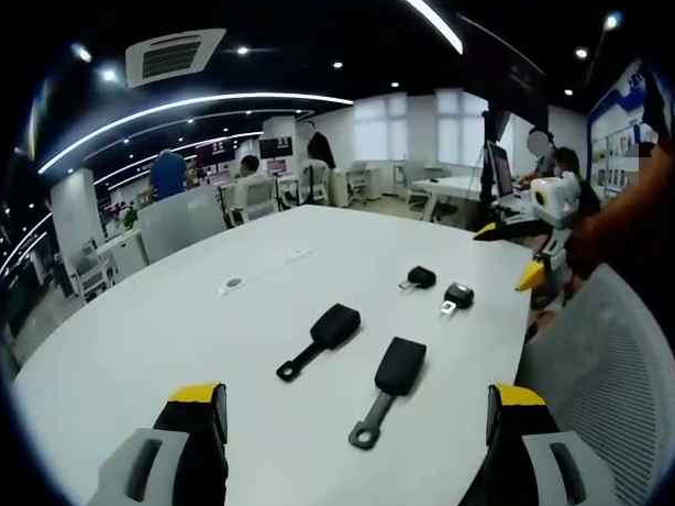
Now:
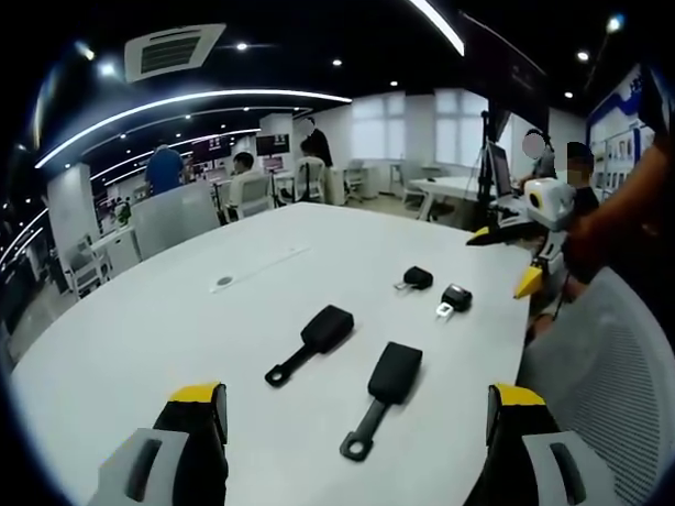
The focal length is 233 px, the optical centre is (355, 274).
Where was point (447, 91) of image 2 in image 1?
[448, 91]
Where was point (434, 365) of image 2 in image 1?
[438, 360]
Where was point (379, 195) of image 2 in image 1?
[383, 196]
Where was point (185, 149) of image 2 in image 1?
[189, 152]
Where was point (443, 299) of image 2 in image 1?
[446, 297]
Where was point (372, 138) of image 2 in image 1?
[374, 139]
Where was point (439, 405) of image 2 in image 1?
[442, 397]
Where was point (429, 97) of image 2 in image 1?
[430, 97]
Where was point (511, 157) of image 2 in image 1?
[513, 157]
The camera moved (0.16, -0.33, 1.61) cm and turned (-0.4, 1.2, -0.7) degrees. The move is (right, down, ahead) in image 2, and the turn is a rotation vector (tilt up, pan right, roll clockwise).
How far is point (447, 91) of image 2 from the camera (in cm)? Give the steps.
In image 1: (448, 91)
Lens distortion: too large to triangulate
Depth by eye ~ 311.6 cm
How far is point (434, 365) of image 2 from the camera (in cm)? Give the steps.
In image 1: (438, 360)
Lens distortion: too large to triangulate
Depth by eye ~ 28.1 cm
